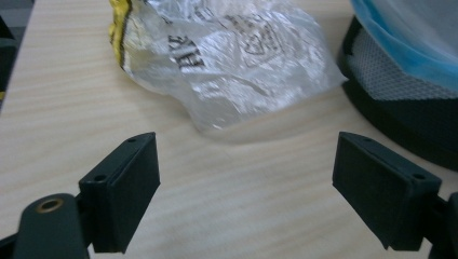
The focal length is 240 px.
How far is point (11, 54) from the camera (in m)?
1.10
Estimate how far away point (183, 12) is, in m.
0.18
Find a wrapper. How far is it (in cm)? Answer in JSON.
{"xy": [227, 54], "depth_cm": 16.1}
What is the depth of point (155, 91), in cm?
17.1
